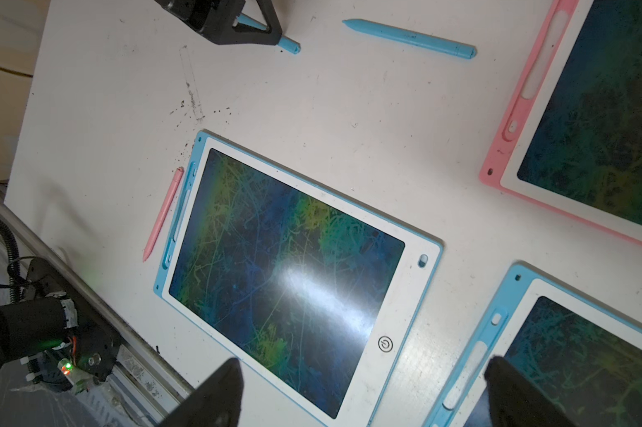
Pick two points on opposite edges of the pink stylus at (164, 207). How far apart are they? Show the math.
True size ≈ 12.4 cm
Endpoints: (144, 261), (181, 167)
Size in pixels = √((181 - 144)² + (261 - 167)²) = 101 px
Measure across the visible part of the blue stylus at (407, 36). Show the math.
True size ≈ 12.1 cm
Endpoints: (343, 20), (476, 54)
Size in pixels = √((476 - 343)² + (54 - 20)²) = 137 px
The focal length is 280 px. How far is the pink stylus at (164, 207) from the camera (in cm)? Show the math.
Distance from the camera = focal length × true size / size in pixels = 280 × 12.4 / 101 = 34.4 cm
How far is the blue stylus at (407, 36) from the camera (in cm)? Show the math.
Distance from the camera = focal length × true size / size in pixels = 280 × 12.1 / 137 = 24.7 cm
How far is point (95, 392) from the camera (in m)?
0.371
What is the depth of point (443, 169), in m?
0.227
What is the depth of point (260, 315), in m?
0.284
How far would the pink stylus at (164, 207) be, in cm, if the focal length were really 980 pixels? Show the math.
Distance from the camera = focal length × true size / size in pixels = 980 × 12.4 / 101 = 120.3 cm
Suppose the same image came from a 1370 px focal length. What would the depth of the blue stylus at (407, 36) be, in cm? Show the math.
Distance from the camera = focal length × true size / size in pixels = 1370 × 12.1 / 137 = 121.0 cm
